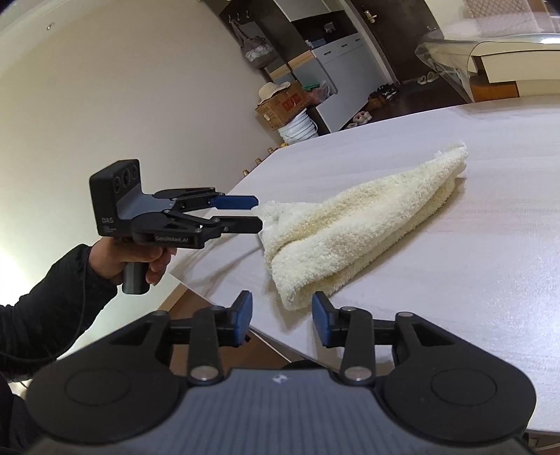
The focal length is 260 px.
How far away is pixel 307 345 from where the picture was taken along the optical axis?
0.491 ft

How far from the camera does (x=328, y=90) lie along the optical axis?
84.57 inches

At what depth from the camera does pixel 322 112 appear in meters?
2.101

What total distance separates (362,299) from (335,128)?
7.673 ft

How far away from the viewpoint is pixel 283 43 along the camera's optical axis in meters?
2.052

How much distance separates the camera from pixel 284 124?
6.498 ft

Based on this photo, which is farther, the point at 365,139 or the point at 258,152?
the point at 258,152

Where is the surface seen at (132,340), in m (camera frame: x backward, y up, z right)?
(-0.071, -0.034, -0.049)

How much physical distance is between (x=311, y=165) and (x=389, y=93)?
287.1cm

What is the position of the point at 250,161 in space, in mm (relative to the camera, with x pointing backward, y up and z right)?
(-2093, 638, -251)

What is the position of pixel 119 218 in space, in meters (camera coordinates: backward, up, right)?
(-0.241, 0.021, -0.174)

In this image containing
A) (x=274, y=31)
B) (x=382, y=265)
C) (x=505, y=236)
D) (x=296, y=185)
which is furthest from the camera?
(x=274, y=31)

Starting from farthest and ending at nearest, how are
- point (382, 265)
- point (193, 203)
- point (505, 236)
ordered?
point (193, 203) → point (382, 265) → point (505, 236)

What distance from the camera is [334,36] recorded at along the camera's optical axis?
2520 millimetres

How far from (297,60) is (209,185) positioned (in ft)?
5.041

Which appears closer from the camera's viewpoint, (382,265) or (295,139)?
(382,265)

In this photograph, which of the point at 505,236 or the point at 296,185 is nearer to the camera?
the point at 505,236

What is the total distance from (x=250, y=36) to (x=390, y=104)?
1634 mm

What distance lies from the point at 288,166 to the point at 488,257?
38.8 cm

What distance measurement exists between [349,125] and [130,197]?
2.407 meters

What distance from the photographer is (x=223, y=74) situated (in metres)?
1.871

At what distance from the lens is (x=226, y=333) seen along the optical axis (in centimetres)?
9.2

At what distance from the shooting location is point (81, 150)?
4.189 ft
